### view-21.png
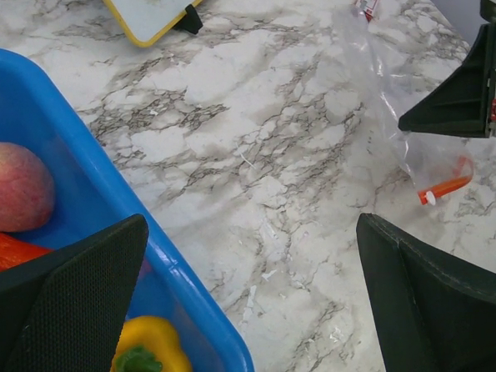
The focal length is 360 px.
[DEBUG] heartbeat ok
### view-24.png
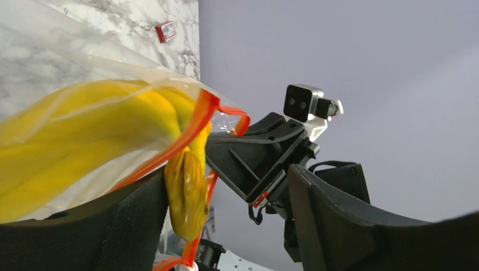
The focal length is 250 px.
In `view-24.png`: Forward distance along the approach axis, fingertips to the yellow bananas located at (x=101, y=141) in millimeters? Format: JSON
{"answer_mm": 13}
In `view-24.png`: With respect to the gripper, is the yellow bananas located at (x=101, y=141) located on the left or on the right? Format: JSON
{"answer": "left"}
